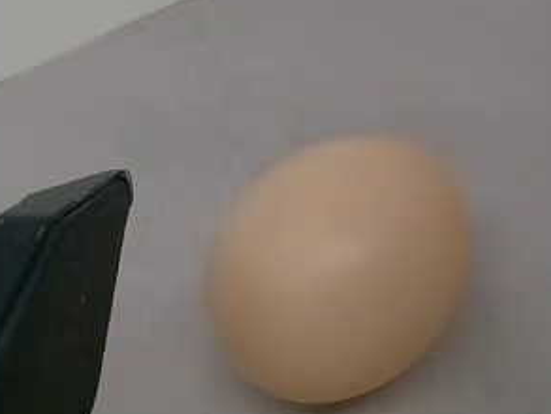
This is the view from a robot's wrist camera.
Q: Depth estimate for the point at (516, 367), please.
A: The camera is 12.3 cm from the point at (516, 367).
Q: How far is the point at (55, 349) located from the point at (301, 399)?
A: Close to 5.0 cm.
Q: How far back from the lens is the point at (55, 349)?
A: It's roughly 7.5 cm from the lens.
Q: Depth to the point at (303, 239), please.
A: Somewhere near 11.2 cm.
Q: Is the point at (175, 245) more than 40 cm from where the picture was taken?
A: no
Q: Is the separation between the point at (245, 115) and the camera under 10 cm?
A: no
